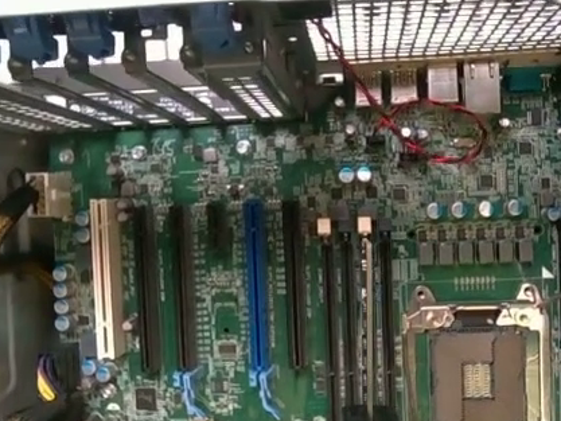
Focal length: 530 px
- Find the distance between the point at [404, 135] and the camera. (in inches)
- Roughly 10.6 in
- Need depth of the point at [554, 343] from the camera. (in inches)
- Roughly 10.5 in
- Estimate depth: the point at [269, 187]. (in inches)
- Roughly 11.4 in
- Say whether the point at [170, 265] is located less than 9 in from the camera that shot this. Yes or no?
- No
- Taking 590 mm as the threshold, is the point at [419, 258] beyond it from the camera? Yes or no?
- No
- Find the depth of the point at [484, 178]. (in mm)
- Roughly 272 mm
